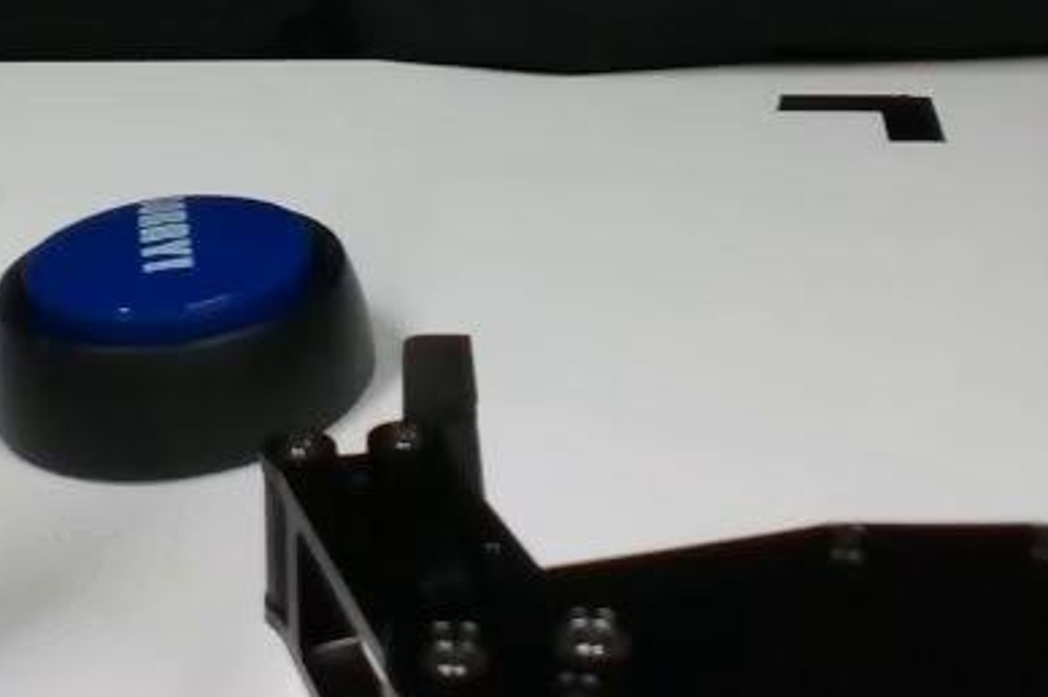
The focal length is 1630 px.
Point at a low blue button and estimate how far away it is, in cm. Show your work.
Position in the image: (176, 268)
Opposite edges: (25, 284), (312, 257)
Size in pixels = √((312 − 25)² + (284 − 257)²) = 288 px
Physical size ≈ 6.2 cm
Depth = focal length × physical size ÷ size in pixels = 1630 × 6.2 ÷ 288 = 35.1 cm
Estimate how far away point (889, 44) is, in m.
0.55
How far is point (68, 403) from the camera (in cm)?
33.4
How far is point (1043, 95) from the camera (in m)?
0.52
